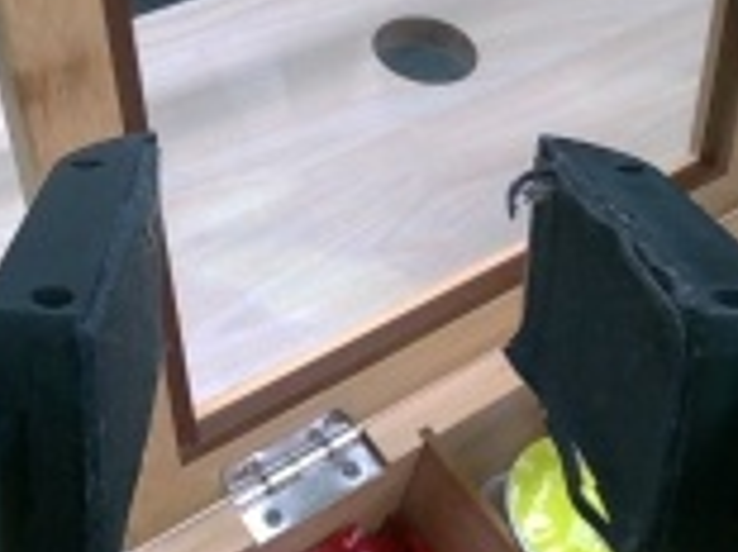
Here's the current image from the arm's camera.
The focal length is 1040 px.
### Estimate depth: the point at (207, 149). Report lengths in centimeters. Number only.
21.3

### Compared with the point at (716, 135), is the point at (369, 230) closer to the camera?
Yep.

### Tell me how far into the scene the point at (511, 226) sits, measured from the camera. Report lengths in centimeters. Number only.
28.9

### hey which is further back, the point at (692, 83) or the point at (321, 216)
point at (692, 83)

### please estimate depth for the point at (649, 45)
Report lengths in centimeters. Number only.
29.5

